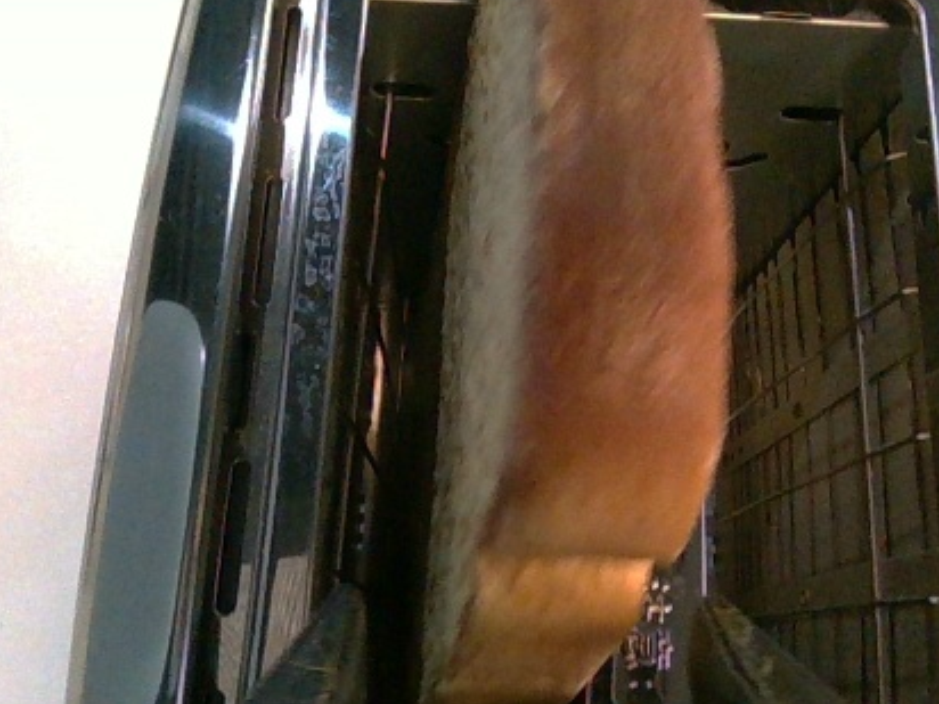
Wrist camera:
Operator: To put a marker next to the bread near (x=577, y=297) on the side nearest the toaster near (x=181, y=454), should it go on the right or left of the bread near (x=577, y=297) in the photo?
Robot: Left.
Operator: Would it be correct to say the toaster near (x=181, y=454) sits farther from the lens than the bread near (x=577, y=297)?
Robot: Yes.
Operator: With x increasing rightward in the image, would sorting the list [the bread near (x=577, y=297), the toaster near (x=181, y=454)] by descending x leave it unchanged?
Robot: Yes.
